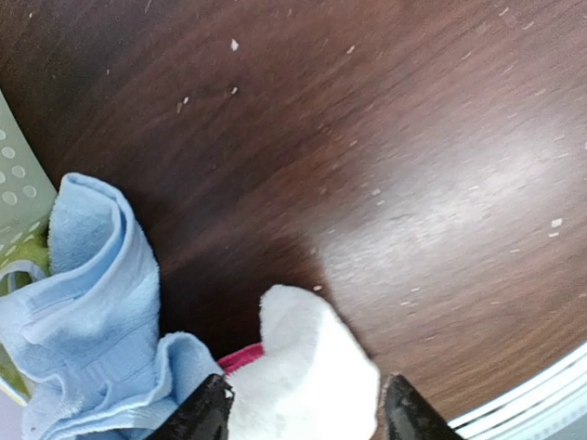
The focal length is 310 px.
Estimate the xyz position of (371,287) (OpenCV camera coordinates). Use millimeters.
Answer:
(40, 35, 157)

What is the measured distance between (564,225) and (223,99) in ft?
0.643

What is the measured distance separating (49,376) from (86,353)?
0.025 metres

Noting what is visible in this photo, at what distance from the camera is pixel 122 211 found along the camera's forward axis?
0.476 feet

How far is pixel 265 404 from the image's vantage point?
0.348 ft

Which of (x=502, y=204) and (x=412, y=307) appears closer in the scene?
(x=502, y=204)

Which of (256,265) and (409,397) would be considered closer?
(409,397)

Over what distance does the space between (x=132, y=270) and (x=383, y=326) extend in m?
0.139

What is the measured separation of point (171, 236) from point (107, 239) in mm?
36

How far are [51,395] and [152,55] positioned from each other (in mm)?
181

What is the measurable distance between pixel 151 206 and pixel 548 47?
0.225 metres

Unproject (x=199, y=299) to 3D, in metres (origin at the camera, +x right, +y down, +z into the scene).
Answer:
(-0.054, 0.045, 0.171)

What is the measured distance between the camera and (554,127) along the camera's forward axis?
4.64 inches

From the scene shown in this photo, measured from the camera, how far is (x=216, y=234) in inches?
6.15

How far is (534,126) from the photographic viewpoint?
4.72 inches

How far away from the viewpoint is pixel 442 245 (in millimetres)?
146

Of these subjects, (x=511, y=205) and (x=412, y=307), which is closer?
(x=511, y=205)

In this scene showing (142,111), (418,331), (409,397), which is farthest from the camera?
(418,331)

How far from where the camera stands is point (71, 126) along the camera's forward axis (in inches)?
5.71

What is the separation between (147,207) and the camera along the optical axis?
0.156m

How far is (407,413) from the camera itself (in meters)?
0.064

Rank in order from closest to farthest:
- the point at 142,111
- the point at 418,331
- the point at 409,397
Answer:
the point at 409,397
the point at 142,111
the point at 418,331

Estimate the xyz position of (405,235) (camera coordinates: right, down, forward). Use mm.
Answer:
(55, 7, 146)
